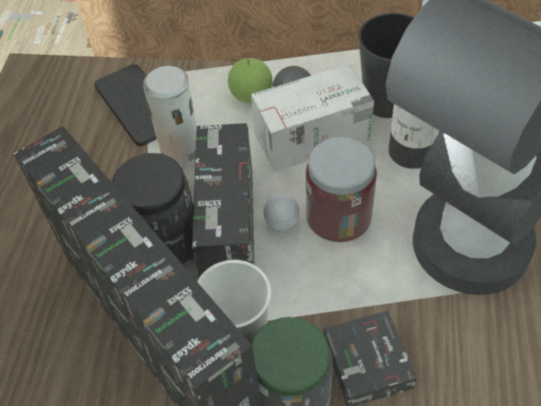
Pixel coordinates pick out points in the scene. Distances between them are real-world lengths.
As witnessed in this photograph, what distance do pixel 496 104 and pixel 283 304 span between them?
385 mm

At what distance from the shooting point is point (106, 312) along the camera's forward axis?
80.8cm

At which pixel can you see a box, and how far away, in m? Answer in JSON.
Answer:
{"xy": [139, 279], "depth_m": 0.606}

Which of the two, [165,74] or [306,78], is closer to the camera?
[165,74]

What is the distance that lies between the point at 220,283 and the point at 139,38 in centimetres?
81.3

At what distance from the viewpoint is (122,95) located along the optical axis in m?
1.003

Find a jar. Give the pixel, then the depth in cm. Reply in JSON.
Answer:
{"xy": [160, 199], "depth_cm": 74.4}

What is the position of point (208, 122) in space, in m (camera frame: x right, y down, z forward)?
(-0.083, -0.108, 0.977)

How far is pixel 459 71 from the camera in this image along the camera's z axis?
0.510 m

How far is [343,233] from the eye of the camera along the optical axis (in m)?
0.833

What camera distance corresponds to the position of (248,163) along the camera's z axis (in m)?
0.818

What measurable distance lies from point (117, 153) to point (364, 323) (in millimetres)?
405

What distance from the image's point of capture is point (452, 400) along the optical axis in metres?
0.735

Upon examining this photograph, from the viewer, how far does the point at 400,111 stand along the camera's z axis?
85.1cm

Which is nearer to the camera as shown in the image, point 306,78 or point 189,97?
point 189,97

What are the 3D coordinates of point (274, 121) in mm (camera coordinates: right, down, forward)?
(4, -98, 870)

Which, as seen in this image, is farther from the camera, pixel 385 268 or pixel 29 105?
pixel 29 105

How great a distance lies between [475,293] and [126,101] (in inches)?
20.69

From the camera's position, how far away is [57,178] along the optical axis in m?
0.675
